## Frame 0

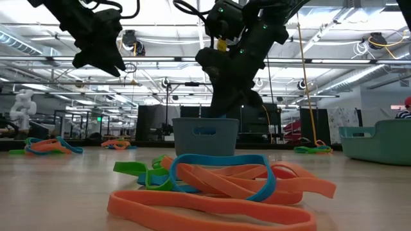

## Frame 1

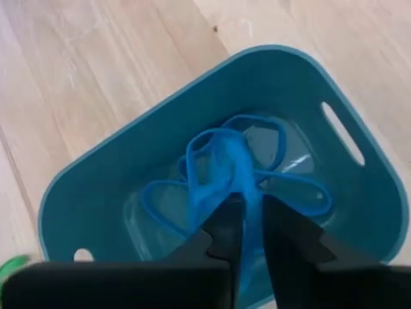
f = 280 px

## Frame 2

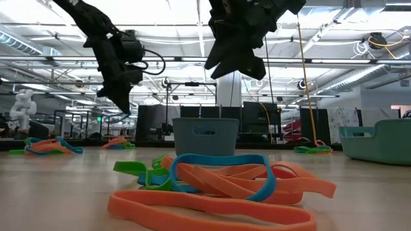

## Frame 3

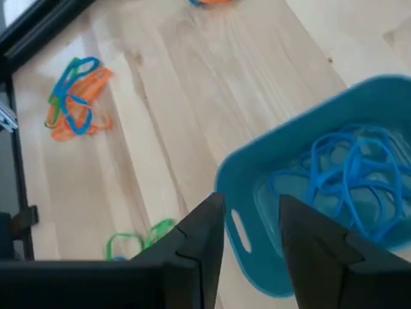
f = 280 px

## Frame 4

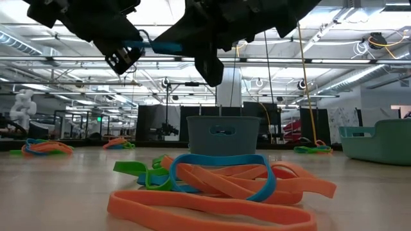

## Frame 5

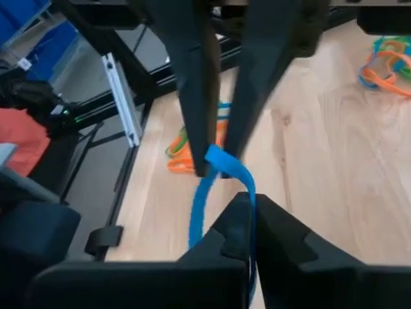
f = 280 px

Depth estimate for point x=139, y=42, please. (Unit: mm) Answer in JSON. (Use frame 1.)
{"result_mm": 212}
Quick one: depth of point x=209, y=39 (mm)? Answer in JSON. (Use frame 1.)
{"result_mm": 194}
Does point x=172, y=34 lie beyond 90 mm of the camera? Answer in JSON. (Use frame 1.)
{"result": true}
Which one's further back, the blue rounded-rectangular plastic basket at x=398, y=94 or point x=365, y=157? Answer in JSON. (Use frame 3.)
{"result": "point x=365, y=157"}
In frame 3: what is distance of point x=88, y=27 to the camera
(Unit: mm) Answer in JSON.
{"result_mm": 433}
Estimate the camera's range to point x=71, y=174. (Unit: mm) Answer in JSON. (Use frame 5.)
{"result_mm": 2242}
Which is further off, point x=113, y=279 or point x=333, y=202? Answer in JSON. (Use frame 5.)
{"result": "point x=333, y=202"}
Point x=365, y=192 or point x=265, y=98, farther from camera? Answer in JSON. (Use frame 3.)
{"result": "point x=265, y=98"}
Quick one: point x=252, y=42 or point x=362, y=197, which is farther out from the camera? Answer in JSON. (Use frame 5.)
{"result": "point x=362, y=197"}
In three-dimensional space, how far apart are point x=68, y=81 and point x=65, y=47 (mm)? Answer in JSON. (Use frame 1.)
{"result_mm": 29}
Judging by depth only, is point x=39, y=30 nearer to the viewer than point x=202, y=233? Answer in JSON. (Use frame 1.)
{"result": false}
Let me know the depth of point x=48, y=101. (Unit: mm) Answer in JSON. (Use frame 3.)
{"result_mm": 436}
